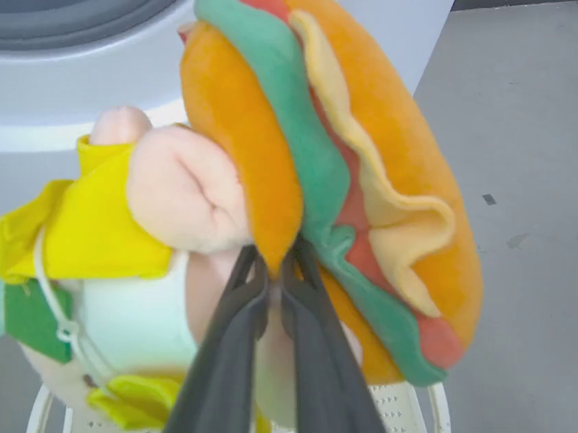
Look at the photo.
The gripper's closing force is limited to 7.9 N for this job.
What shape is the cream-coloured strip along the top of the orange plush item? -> Wavy, like a squiggle
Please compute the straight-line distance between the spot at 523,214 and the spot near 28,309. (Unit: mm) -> 656
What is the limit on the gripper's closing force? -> The closing force is limited to 7.9 N.
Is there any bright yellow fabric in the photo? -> Yes, there is bright yellow fabric on the left side.
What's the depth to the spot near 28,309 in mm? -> 103
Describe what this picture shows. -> A dark gripper is at a plush toy with a hot-dog-like orange part and a pink part dressed in yellow, white and green, above a pale perforated surface and a grey floor, with a white rounded appliance-like object behind.
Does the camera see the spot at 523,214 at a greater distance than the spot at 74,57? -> yes
